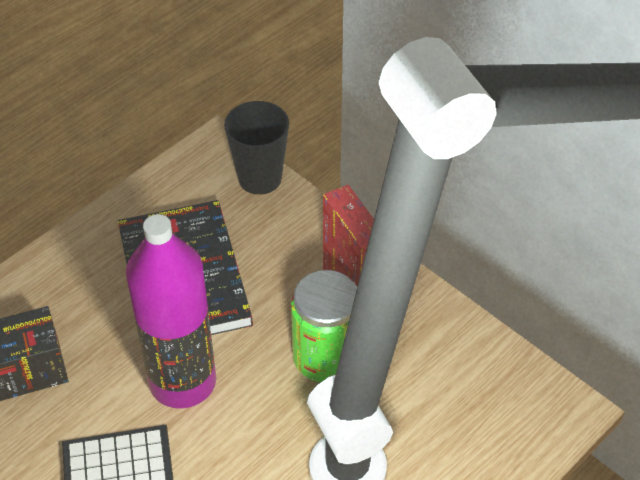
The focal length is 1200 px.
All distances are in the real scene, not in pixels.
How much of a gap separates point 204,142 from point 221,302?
0.322 m

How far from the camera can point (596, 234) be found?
6.056 ft

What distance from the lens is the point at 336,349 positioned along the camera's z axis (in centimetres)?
149.3

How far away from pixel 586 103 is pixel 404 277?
0.235 meters

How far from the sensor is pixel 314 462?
4.732ft

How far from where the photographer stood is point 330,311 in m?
1.459

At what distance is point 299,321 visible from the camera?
4.832 feet

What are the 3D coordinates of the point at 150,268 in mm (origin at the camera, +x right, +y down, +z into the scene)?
(-189, 32, 1339)

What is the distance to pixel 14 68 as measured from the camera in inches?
113.74

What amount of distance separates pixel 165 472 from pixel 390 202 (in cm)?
54.8

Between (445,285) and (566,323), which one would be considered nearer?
(445,285)

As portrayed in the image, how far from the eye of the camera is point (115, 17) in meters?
3.007

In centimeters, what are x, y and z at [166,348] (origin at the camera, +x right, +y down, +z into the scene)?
(-18.2, 12.9, 142.6)

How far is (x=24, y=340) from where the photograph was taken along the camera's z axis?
4.931 ft

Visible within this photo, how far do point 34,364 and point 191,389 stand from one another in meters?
0.199

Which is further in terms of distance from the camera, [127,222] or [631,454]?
[631,454]

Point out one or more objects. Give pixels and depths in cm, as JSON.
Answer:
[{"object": "jar", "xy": [320, 322], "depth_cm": 145.3}]

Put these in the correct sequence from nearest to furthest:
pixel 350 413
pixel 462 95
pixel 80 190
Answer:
1. pixel 462 95
2. pixel 350 413
3. pixel 80 190
